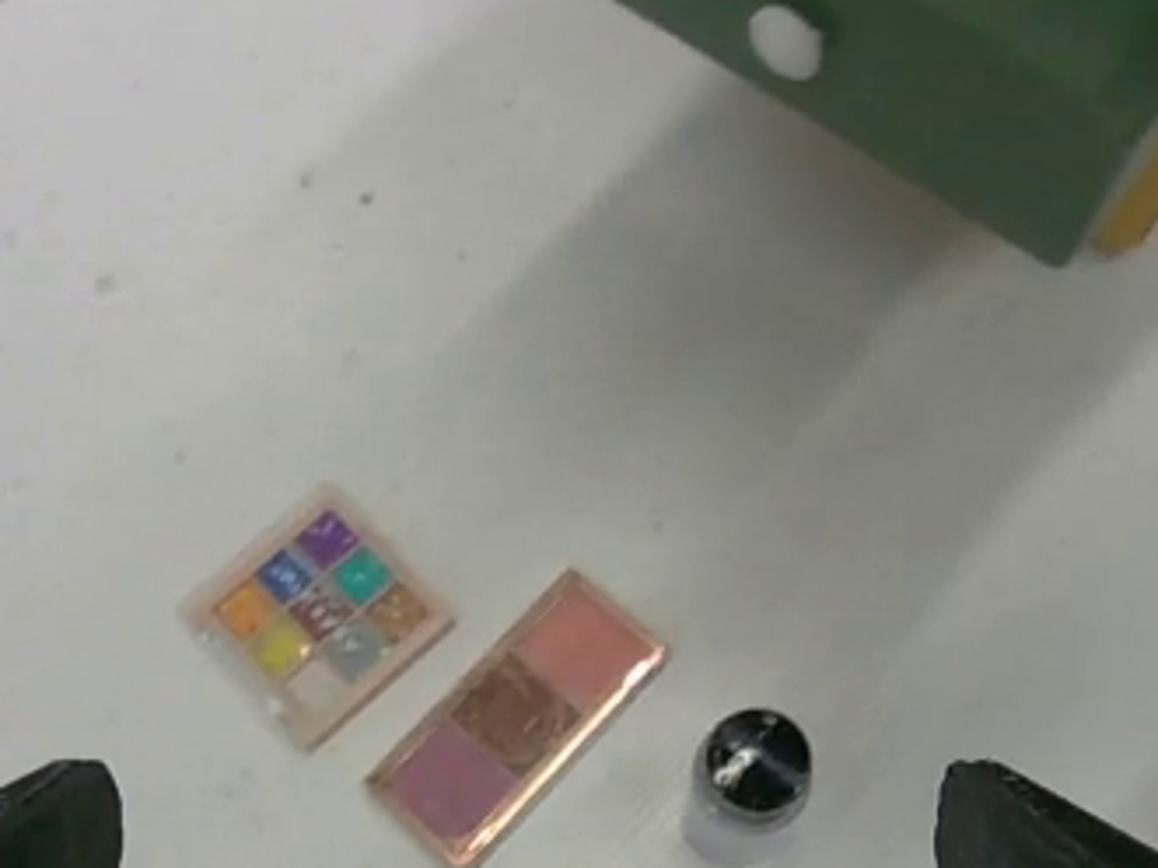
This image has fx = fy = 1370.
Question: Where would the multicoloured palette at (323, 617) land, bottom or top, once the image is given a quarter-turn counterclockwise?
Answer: bottom

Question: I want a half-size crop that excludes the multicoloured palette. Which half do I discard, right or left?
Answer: left

